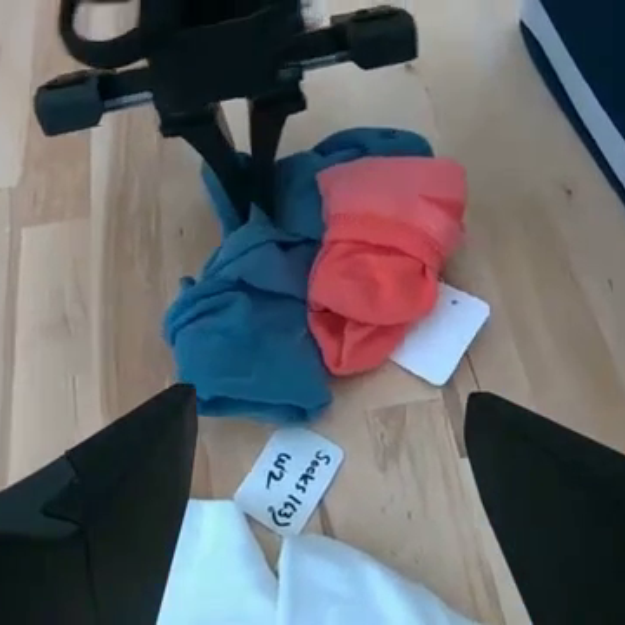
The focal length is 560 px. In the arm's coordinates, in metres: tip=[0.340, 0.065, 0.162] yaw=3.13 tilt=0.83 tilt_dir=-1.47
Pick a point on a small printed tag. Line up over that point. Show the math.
Small printed tag: pixel (285, 485)
Where the gripper would land: (349, 518)
Offset right in the picture ≈ -0.030 m
Offset up in the picture ≈ 0.016 m
Picture right, in the arm's axes = (cos(yaw), sin(yaw)) = (cos(3.13), sin(3.13)) = (-1.000, 0.012)
Picture up, in the arm's axes = (-sin(yaw), cos(yaw)) = (-0.012, -1.000)
Move = offset right × picture right + offset up × picture up = -0.030 × (-1.000, 0.012) + 0.016 × (-0.012, -1.000) = (0.030, -0.016) m
Goal = tip + move = (0.340, 0.065) + (0.030, -0.016) = (0.370, 0.049) m
Distance to move = √(0.030² + (-0.016)²) = 0.034 m
Lined up already (within 0.02 m)? 0.034 ≥ 0.02, so no
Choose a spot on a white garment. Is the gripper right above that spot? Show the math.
White garment: pixel (339, 589)
Where the gripper would land: (349, 518)
Offset right in the picture ≈ -0.006 m
Offset up in the picture ≈ -0.029 m
Picture right, in the arm's axes = (cos(yaw), sin(yaw)) = (cos(3.13), sin(3.13)) = (-1.000, 0.012)
Picture up, in the arm's axes = (-sin(yaw), cos(yaw)) = (-0.012, -1.000)
Move = offset right × picture right + offset up × picture up = -0.006 × (-1.000, 0.012) + (-0.029) × (-0.012, -1.000) = (0.006, 0.029) m
Goal = tip + move = (0.340, 0.065) + (0.006, 0.029) = (0.346, 0.094) m
Distance to move = √(0.006² + 0.029²) = 0.030 m
Lined up (within 0.02 m)? 0.030 ≥ 0.02, so no
